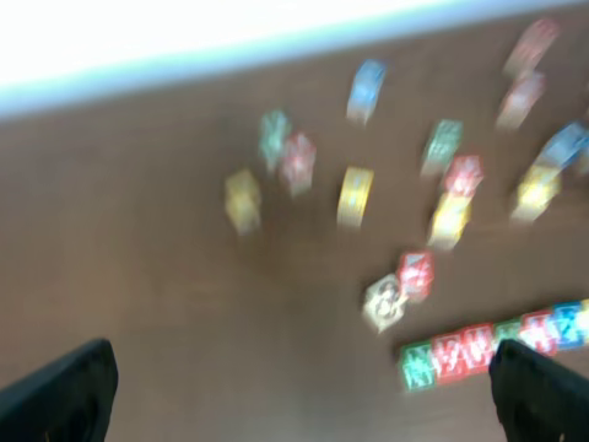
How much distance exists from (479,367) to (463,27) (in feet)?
1.493

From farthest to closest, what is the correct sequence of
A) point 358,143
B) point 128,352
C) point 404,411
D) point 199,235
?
point 358,143
point 199,235
point 128,352
point 404,411

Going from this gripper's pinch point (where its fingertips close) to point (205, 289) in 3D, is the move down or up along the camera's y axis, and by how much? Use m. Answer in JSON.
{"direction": "down", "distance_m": 0.041}

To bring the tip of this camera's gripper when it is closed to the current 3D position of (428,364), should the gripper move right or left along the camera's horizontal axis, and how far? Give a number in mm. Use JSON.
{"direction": "right", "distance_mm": 125}

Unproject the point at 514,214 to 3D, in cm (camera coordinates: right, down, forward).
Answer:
(25.1, -0.8, 44.8)

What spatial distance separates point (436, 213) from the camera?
1.484 feet

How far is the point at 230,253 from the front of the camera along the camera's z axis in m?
0.452

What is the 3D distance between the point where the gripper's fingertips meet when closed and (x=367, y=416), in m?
0.332

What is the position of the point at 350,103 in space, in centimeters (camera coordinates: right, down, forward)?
(7.3, -15.3, 51.8)

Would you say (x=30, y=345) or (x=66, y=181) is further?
(x=66, y=181)

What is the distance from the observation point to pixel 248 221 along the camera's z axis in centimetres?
46.5

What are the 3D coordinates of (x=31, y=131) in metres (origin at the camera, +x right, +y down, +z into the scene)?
(-0.351, -0.119, 0.532)

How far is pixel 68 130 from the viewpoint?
0.529m

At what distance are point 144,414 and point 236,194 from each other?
0.244m

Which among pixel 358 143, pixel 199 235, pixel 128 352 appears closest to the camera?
pixel 128 352

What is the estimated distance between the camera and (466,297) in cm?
41.7

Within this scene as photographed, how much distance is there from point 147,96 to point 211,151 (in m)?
0.131

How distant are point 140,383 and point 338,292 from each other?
22.3 cm

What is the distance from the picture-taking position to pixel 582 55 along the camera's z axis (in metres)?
0.525

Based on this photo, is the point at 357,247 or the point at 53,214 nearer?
the point at 357,247

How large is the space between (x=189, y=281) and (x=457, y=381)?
0.295 m

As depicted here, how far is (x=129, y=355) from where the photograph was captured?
41.6 centimetres

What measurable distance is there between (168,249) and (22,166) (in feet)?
0.776

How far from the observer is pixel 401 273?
403mm

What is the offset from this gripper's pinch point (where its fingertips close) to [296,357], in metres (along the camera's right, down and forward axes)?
(0.002, 0.105, 0.310)

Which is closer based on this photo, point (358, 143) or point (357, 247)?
point (357, 247)

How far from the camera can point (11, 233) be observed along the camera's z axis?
1.567 feet
